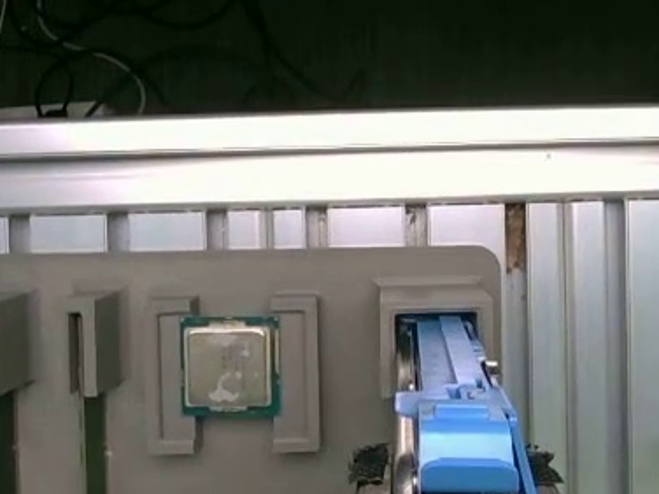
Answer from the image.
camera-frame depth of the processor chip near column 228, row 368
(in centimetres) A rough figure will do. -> About 27 cm.
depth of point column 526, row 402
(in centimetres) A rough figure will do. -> About 28 cm.
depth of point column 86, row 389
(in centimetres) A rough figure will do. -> About 26 cm.
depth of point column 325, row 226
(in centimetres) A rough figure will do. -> About 28 cm.
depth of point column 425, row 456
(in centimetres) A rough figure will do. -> About 12 cm.
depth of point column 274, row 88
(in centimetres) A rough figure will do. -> About 110 cm.
